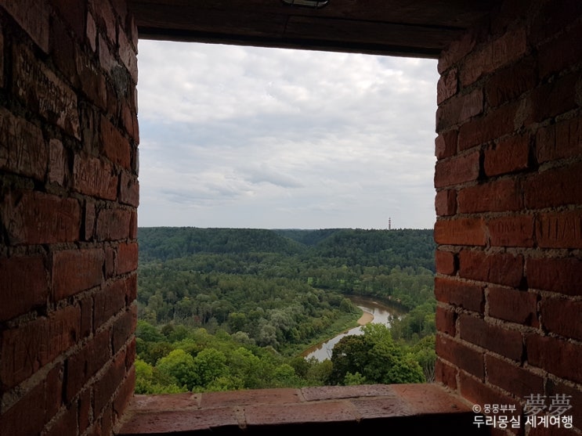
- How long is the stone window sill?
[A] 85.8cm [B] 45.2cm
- A
